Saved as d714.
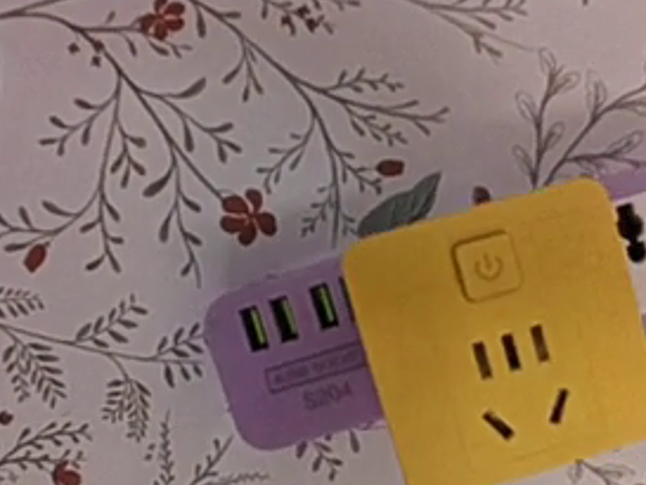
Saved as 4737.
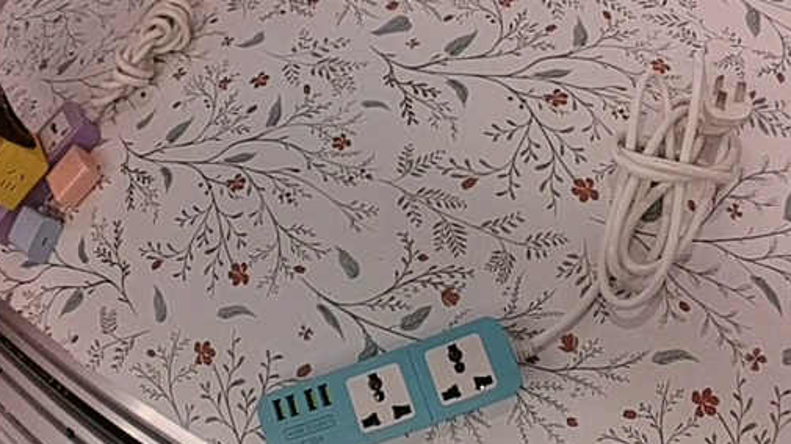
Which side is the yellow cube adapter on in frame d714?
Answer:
right
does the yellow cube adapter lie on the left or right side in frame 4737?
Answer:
left
